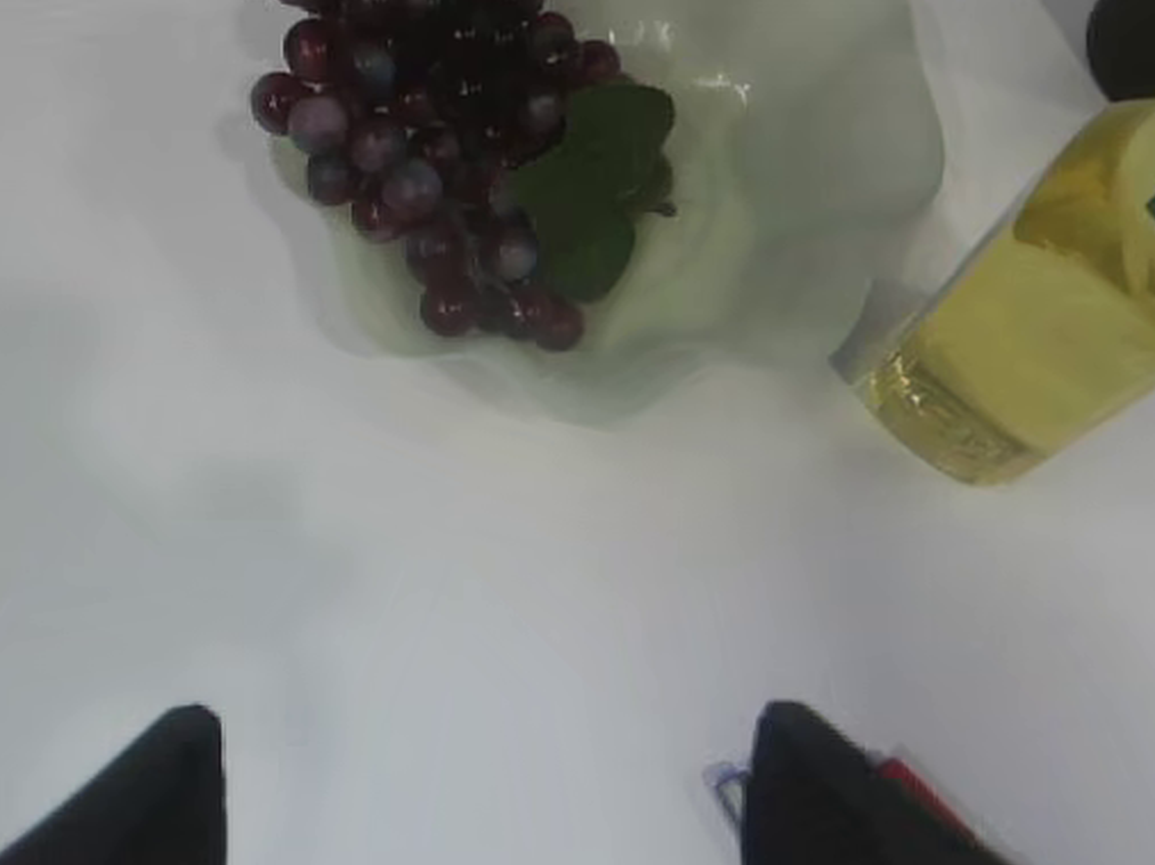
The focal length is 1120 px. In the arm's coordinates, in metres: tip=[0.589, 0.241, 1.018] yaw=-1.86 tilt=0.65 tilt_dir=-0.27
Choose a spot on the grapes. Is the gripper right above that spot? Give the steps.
Grapes: at (418, 112)
Going straight down, the gripper lands at: (485, 802)
Offset right in the picture ≈ -0.022 m
Offset up in the picture ≈ 0.215 m
Picture right, in the arm's axes = (cos(yaw), sin(yaw)) = (cos(-1.86), sin(-1.86)) = (-0.285, -0.958)
Picture up, in the arm's axes = (-sin(yaw), cos(yaw)) = (0.958, -0.285)
Move = offset right * picture right + offset up * picture up = -0.022 * (-0.285, -0.958) + 0.215 * (0.958, -0.285) = (0.212, -0.040) m
Goal = tip + move = (0.589, 0.241) + (0.212, -0.040) = (0.801, 0.201) m
Length of the move = sqrt(0.212^2 + (-0.040)^2) = 0.216 m
Lined up (within 0.02 m)? 0.216 >= 0.02, so no
